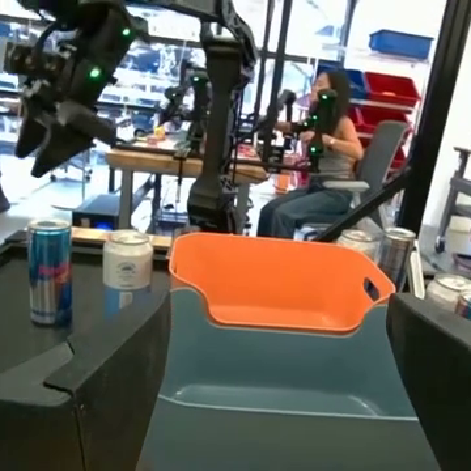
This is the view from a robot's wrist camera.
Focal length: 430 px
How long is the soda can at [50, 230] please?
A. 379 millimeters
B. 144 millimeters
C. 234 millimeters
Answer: B.
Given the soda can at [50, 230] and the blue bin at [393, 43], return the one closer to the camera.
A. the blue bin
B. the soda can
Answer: B.
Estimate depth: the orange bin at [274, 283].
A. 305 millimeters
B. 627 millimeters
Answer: B.
